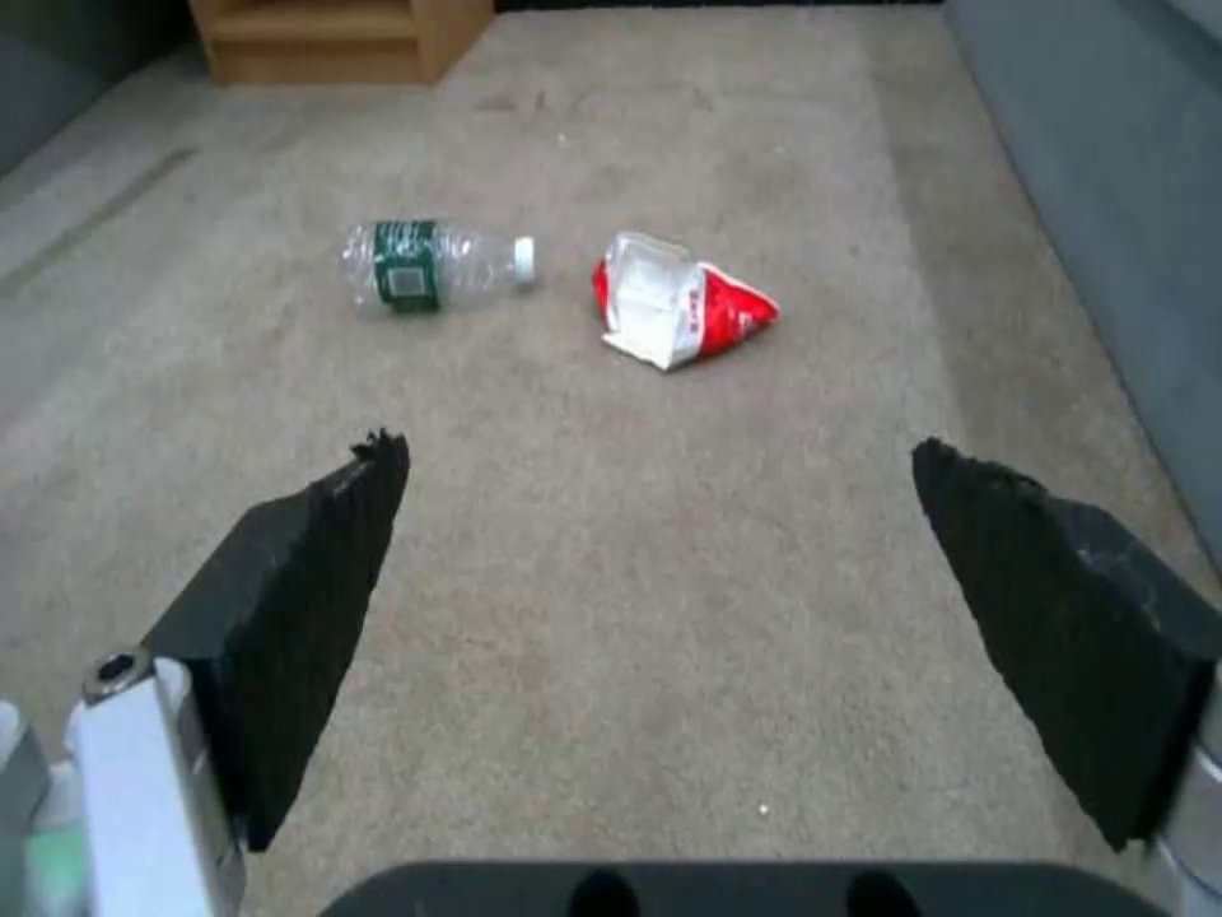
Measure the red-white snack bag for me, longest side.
Approx. 134 millimeters
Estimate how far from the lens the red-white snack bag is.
Approx. 517 millimeters
